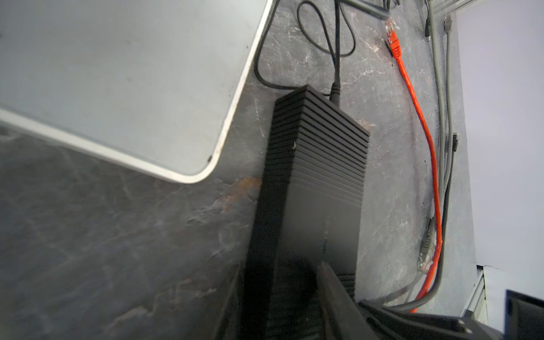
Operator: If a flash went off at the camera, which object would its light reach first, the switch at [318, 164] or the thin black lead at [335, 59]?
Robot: The switch.
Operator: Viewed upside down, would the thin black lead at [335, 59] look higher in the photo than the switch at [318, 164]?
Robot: No.
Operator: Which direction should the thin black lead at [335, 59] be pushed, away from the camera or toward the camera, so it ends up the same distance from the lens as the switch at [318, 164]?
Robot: Toward the camera.
